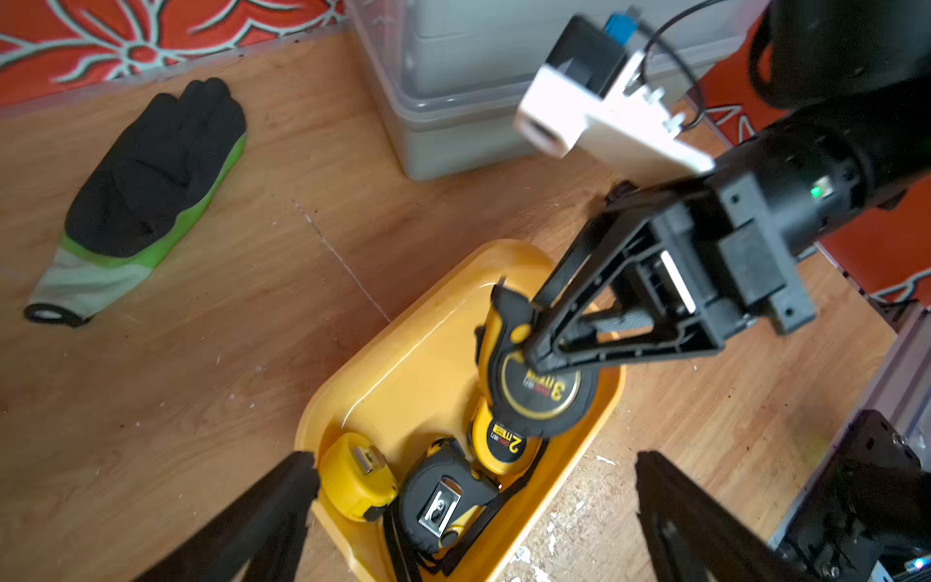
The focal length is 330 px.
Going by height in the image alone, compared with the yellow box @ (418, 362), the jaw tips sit lower.
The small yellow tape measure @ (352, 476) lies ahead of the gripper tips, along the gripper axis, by 3.0 inches.
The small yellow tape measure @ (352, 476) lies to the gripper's left.
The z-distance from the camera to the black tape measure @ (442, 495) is 9.5 inches.
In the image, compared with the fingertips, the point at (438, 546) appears lower.
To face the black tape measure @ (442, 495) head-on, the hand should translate 0.8 inches left and 6.0 inches down.
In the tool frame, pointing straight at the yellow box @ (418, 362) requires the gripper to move down.
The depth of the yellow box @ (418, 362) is 12.0 inches.
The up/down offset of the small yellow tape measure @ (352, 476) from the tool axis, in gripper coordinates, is 4.6 inches down.
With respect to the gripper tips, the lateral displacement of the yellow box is 1.8 inches left.
